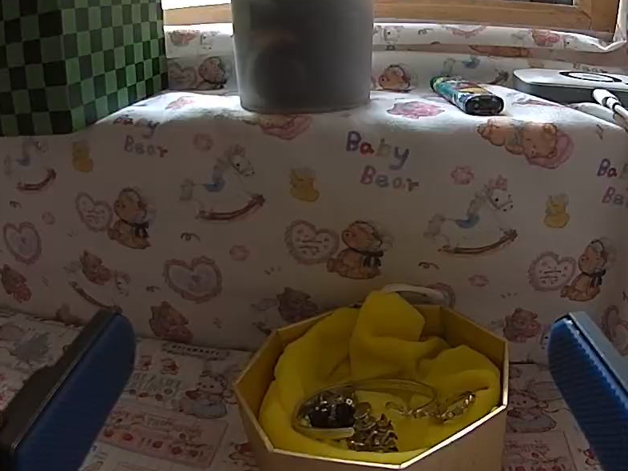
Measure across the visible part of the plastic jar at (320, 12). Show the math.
Real size ≈ 7.6 cm
Opposite edges: (232, 17), (372, 10)
Size in the image = √((372 - 232)² + (17 - 10)²) = 140 px
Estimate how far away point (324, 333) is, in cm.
24.6
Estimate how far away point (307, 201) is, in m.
0.249
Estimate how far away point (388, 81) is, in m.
0.329
